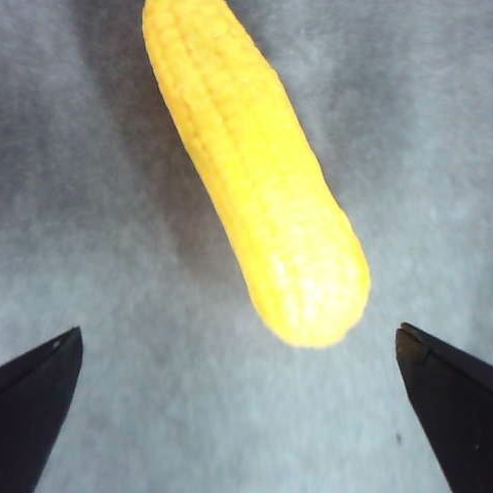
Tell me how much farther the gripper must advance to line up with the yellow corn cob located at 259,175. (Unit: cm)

3.7

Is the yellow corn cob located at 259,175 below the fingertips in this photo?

no

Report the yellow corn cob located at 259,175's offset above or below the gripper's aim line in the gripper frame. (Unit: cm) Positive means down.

-4.0

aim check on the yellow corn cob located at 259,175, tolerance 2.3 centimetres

no

